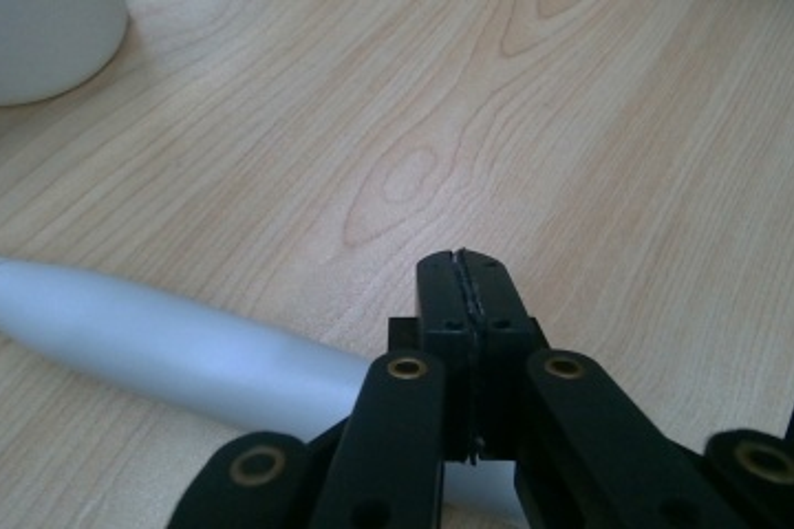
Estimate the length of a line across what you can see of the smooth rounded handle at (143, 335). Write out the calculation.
True size ≈ 2.3 cm
Edges: (127, 387), (158, 291)
Apparent size = √((158 − 127)² + (387 − 291)²) = 101 px
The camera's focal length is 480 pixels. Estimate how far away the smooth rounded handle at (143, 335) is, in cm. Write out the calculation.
Depth = focal length × true size ÷ apparent size = 480 × 2.3 ÷ 101 = 10.9 cm
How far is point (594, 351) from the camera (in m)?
0.135
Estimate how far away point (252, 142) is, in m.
0.152
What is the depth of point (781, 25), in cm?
19.7
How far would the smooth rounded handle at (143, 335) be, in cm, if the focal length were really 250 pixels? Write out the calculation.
Depth = focal length × true size ÷ apparent size = 250 × 2.3 ÷ 101 = 5.7 cm
